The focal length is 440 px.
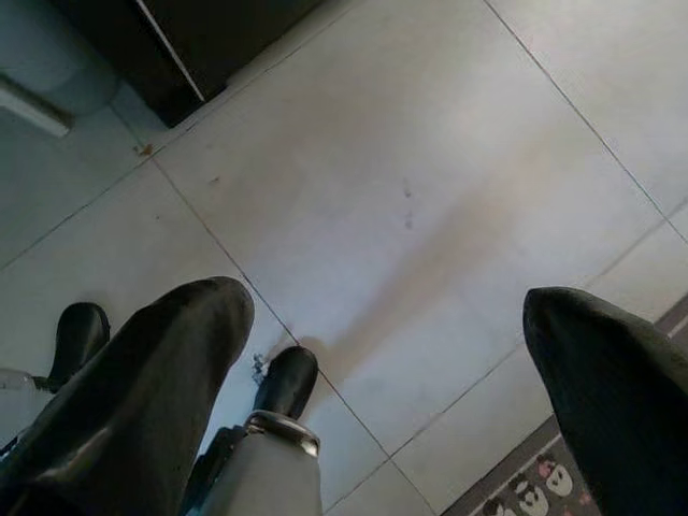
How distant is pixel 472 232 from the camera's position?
668 mm

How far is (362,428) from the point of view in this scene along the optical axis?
0.65 m

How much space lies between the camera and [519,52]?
2.274 feet

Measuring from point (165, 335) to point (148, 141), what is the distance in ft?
2.21

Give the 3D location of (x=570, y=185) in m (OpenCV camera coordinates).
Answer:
(0.358, -0.108, 0.685)

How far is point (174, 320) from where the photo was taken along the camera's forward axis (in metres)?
0.07

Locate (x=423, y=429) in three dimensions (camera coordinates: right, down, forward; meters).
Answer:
(0.119, 0.265, 0.654)

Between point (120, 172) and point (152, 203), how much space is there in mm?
68

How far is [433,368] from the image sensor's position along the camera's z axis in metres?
0.65

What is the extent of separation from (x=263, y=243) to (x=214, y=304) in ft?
1.90

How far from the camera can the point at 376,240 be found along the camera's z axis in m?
0.66

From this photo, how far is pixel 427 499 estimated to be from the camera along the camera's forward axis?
2.127 ft

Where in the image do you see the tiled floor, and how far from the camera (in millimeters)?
(376, 183), 665 millimeters

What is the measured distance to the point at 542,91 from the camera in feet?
2.27

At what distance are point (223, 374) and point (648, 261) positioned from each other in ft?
2.56
